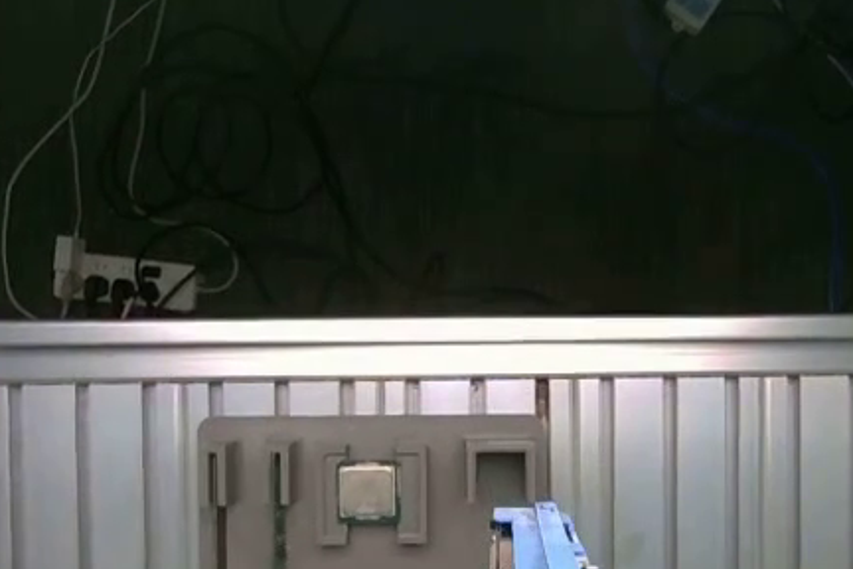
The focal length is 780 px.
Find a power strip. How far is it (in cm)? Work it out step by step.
Position in the image: (74, 265)
Opposite edges: (55, 266), (196, 282)
Size in the image = sqrt((196 - 55)^2 + (282 - 266)^2) = 142 px
Real size: about 22.2 cm
Distance = focal length * real size / size in the image = 780 * 22.2 / 142 = 121.9 cm
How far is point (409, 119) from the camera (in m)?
1.289
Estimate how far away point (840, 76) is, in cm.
132.1
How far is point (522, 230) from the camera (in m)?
1.302
